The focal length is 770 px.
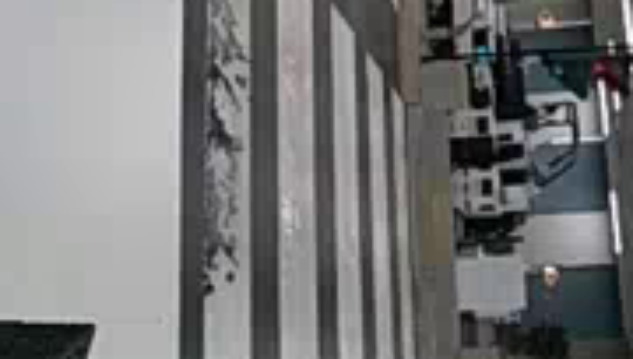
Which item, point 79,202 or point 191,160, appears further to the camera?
point 191,160

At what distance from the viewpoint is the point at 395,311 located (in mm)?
5565

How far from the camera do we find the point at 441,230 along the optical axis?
7.504 m

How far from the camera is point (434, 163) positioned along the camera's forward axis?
24.659ft

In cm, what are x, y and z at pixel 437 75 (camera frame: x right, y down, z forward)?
(110.1, -94.3, 682.5)

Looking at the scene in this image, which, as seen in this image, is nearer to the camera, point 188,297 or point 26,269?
point 26,269

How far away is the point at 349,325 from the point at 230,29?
2029 mm

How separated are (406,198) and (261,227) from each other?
3505 millimetres

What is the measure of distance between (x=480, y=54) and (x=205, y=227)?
518.1 cm

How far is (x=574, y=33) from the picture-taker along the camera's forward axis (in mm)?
13027

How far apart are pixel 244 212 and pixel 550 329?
1165.3cm

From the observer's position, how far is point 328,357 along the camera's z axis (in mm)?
3822

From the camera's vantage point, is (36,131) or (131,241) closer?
(36,131)

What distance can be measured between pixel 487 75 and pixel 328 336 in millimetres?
6029

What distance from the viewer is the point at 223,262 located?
103.43 inches

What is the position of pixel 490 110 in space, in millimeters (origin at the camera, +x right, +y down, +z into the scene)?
(2139, -846, 9240)

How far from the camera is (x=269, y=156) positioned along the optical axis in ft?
10.301

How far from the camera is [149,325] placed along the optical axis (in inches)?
22.58

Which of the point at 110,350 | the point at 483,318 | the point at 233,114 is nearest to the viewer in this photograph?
the point at 110,350

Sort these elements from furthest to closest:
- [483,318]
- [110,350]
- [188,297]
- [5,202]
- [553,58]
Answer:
[483,318] → [553,58] → [188,297] → [110,350] → [5,202]

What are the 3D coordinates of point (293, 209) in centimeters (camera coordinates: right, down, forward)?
(-9.7, 12.8, 341.3)

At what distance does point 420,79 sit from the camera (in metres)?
6.633

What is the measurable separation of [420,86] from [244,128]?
13.130ft
